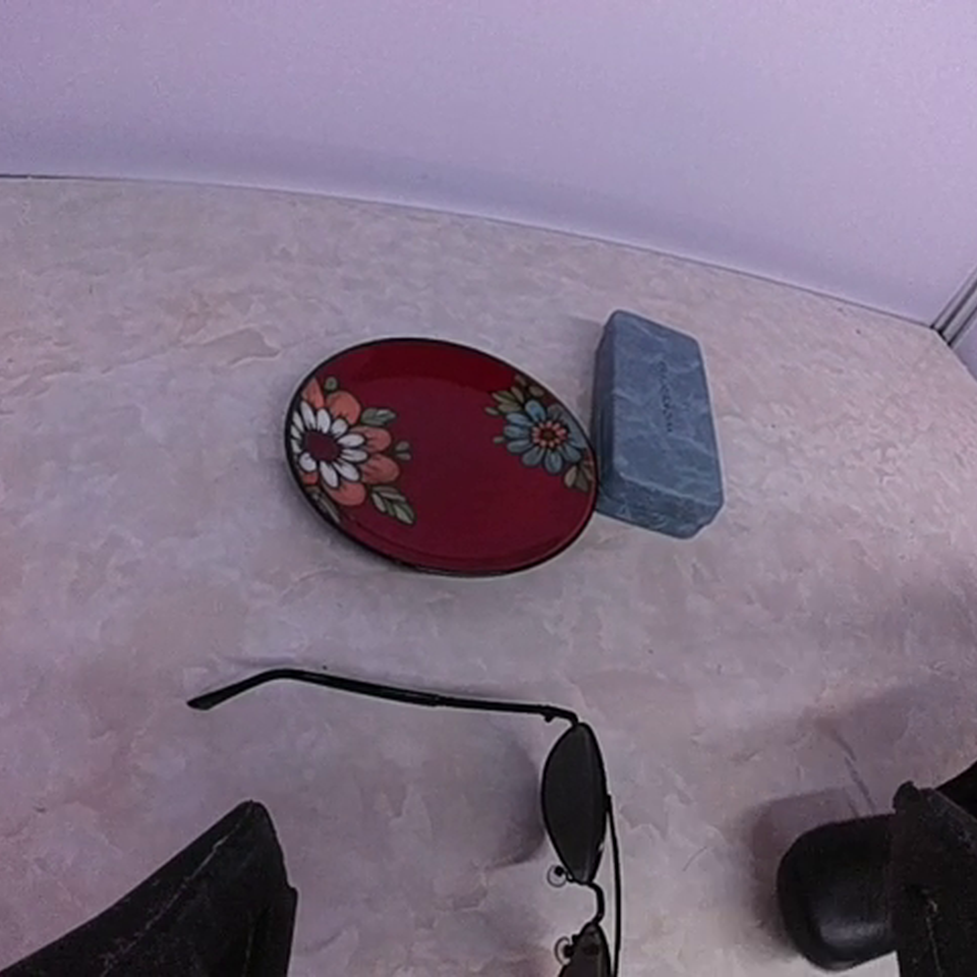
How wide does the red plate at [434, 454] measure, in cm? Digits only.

15.6

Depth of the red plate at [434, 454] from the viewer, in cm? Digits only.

35.8

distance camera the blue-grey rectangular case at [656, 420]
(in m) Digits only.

0.399

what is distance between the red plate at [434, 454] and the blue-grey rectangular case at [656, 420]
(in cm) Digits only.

12.5

